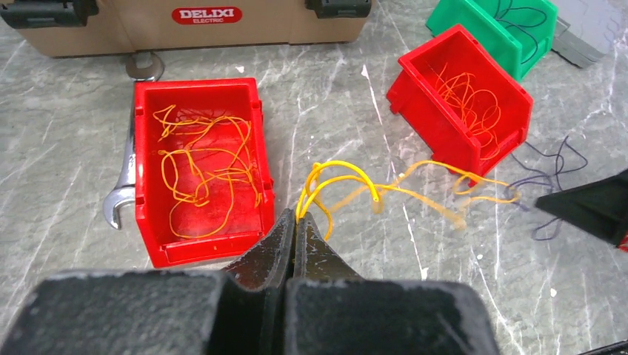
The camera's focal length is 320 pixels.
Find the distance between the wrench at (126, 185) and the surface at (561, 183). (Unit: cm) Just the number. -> 58.3
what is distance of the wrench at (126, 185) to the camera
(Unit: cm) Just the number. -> 35.0
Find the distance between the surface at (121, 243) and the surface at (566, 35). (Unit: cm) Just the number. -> 71.3
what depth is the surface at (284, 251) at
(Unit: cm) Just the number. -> 9.5
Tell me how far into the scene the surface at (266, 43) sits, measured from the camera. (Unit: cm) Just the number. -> 45.1
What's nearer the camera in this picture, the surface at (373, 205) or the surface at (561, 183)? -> surface at (373, 205)
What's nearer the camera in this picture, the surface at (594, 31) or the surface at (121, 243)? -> surface at (121, 243)
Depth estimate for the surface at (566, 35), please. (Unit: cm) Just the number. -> 51.8
